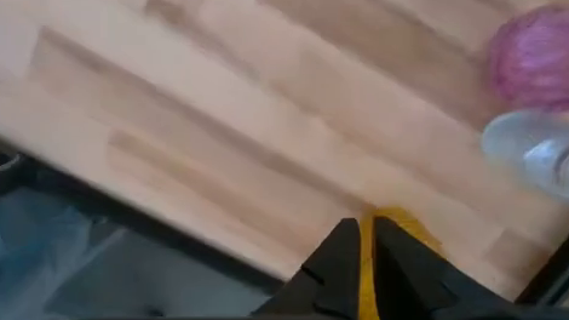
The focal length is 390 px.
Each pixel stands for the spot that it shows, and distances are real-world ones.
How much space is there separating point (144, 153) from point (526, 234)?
311 millimetres

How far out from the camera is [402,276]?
0.07 m

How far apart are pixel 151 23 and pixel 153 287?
0.21 meters

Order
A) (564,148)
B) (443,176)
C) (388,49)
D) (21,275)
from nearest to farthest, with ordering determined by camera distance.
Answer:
(564,148), (388,49), (443,176), (21,275)

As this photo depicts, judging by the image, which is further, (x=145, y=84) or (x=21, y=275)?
(x=21, y=275)

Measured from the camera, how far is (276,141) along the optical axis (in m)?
0.30

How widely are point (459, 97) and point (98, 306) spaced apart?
34.6 cm

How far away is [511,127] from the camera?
25.3 cm

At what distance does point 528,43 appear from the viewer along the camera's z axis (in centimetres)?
23.0

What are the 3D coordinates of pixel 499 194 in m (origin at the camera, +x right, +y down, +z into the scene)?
(0.170, 0.027, 0.293)

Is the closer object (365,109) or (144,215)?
(365,109)

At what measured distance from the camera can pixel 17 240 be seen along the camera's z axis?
338mm

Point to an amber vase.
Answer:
(392,213)

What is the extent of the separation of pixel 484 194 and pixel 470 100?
77mm

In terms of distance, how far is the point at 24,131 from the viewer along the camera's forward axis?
315mm

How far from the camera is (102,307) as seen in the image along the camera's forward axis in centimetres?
35.7

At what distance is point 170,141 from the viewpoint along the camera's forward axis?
0.31 metres

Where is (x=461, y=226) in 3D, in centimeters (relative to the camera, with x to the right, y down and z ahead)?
(14.4, 5.4, 30.4)

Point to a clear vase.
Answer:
[557,155]
